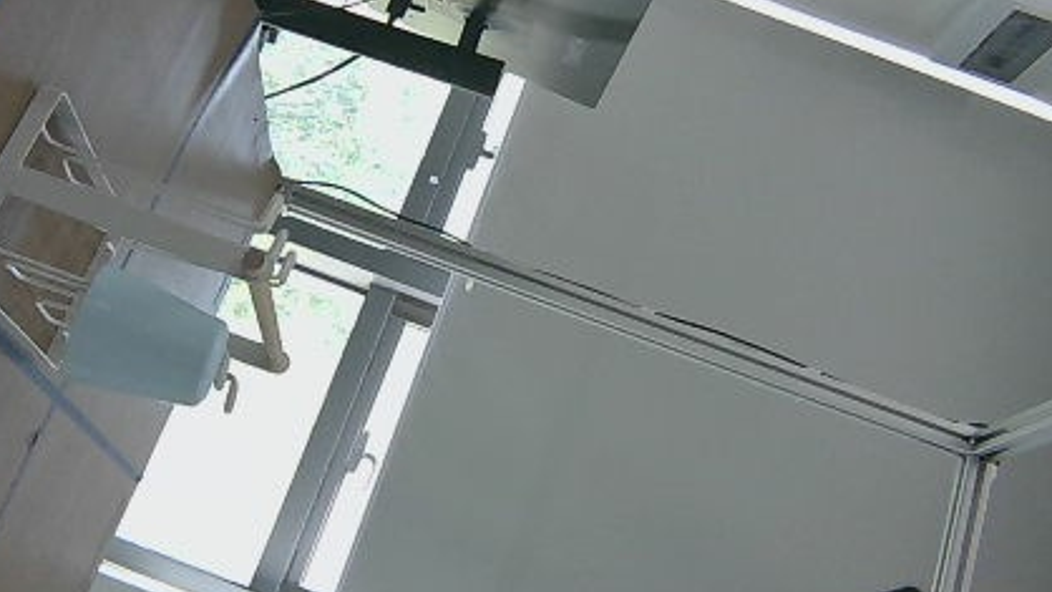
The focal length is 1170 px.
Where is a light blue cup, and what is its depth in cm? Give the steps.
Location: (142, 341)
Opposite edges: (77, 316), (219, 368)
Span in pixels = sqrt((219 - 77)^2 + (368 - 316)^2) = 151 px
True span: about 9.2 cm
Depth = focal length * true span / span in pixels = 1170 * 9.2 / 151 = 71.3 cm
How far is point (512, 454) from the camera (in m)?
2.52
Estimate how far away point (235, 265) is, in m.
0.69
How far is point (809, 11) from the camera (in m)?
2.76
